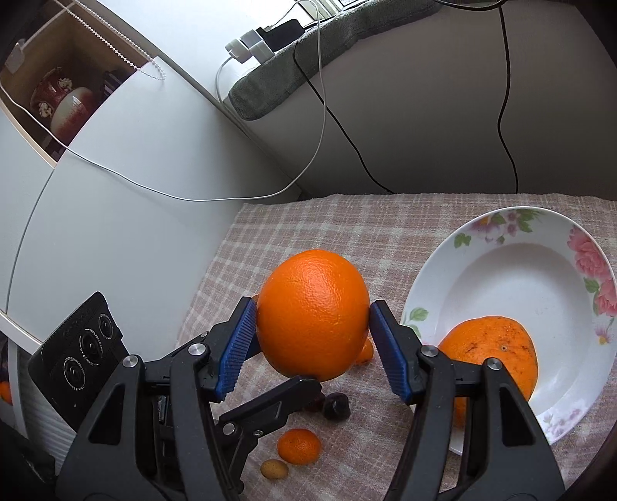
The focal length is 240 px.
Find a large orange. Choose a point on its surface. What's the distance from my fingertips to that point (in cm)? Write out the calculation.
Where the fingertips would meet: pixel (312, 309), depth: about 12.9 cm
Large orange: pixel (313, 305), depth: about 10.4 cm
Forward = object depth - fingertip depth = 10.4 - 12.9 = -2.5 cm
Right of the fingertips: about 0.0 cm
Down from the fingertips: about -0.9 cm
Total distance = sqrt(forward^2 + right^2 + down^2) = sqrt((-2.5)^2 + 0.0^2 + (-0.9)^2) = 2.7 cm
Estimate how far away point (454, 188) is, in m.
0.342
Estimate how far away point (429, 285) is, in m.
0.159
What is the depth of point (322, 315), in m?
0.102
